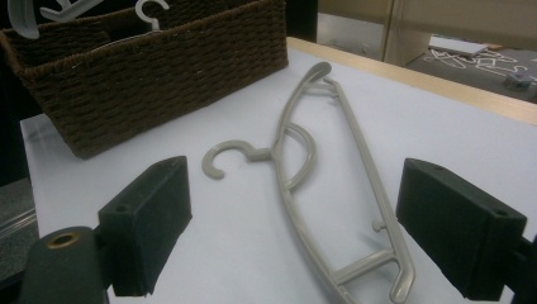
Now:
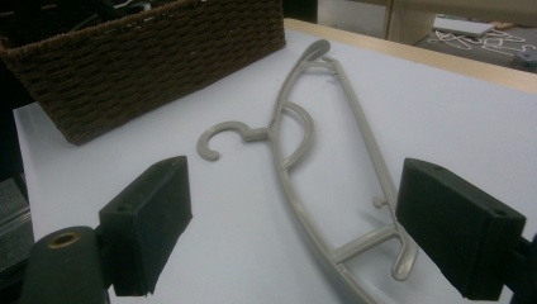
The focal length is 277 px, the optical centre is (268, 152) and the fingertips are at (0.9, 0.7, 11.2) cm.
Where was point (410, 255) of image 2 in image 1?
[408, 278]
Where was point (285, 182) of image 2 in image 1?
[288, 203]
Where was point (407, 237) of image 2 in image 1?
[404, 258]
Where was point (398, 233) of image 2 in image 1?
[396, 257]
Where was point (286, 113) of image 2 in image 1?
[289, 133]
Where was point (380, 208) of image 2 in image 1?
[379, 232]
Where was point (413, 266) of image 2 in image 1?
[410, 290]
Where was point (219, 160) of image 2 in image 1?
[224, 178]
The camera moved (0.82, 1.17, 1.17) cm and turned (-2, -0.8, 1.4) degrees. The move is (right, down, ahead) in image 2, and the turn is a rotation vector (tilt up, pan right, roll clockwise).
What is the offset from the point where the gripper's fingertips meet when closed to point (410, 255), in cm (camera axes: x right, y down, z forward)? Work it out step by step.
Same point in image 1: (408, 278)
Lens distortion: small
With the camera's turn undone = (408, 278) rotated by (2, 0.8, -1.4) degrees = (414, 264)
Disparity in y = 264 − 255 = 9 px, too small to triangulate
Depth ≈ 17.9 cm
Right of the camera = (x − centre x) × depth / focal length = (410 − 268) × 17.9 / 277 = 9.2 cm
Down from the camera = (y − centre y) × depth / focal length = (255 − 152) × 17.9 / 277 = 6.7 cm
Offset = (right, down, depth) − fingertips = (9.2, 6.7, 17.9) − (0.9, 0.7, 11.2) = (8.3, 6.0, 6.7) cm
Would the fingertips close on that exact spot? no
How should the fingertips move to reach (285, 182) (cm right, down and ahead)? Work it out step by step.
Same point in image 1: (288, 203)
Lens distortion: small
With the camera's turn undone = (288, 203) rotated by (2, 0.8, -1.4) degrees = (293, 193)
Disparity in y = 193 − 182 = 11 px
Pixels from centre = 193 − 152 = 41 px
Depth = (focal length × move down − pixels from centre × move ahead) / disparity = (277 × 1.17 − 41 × 1.17) / 11 = (324.09 − 47.97) / 11 = 276.12 / 11 = 25.1 cm
Right of the camera = (x − centre x) × depth / focal length = (285 − 268) × 25.1 / 277 = 1.5 cm
Down from the camera = (y − centre y) × depth / focal length = (182 − 152) × 25.1 / 277 = 2.7 cm
Offset = (right, down, depth) − fingertips = (1.5, 2.7, 25.1) − (0.9, 0.7, 11.2) = (0.6, 2.0, 13.9) cm
Would the fingertips close on that exact spot? no
